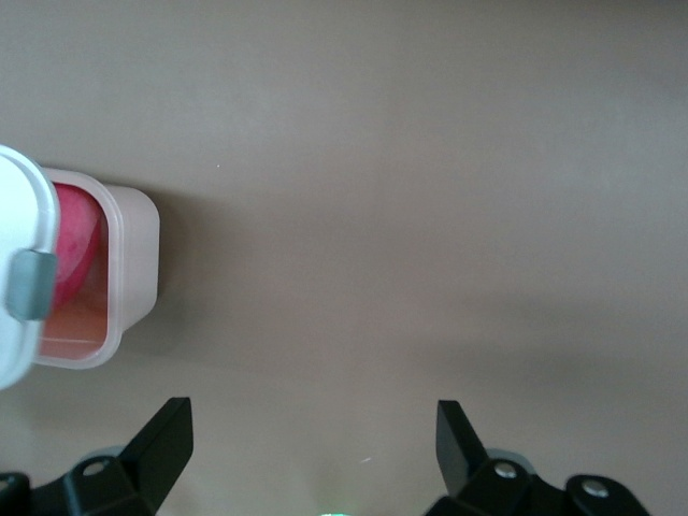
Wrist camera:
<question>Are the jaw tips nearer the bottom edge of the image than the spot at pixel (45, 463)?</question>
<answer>No.</answer>
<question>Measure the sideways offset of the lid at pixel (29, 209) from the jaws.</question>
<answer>Around 281 mm left.</answer>
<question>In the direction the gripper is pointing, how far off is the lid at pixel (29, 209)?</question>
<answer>About 232 mm along the axis.</answer>
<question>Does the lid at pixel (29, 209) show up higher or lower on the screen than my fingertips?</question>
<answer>The lid at pixel (29, 209) is higher in the picture.</answer>
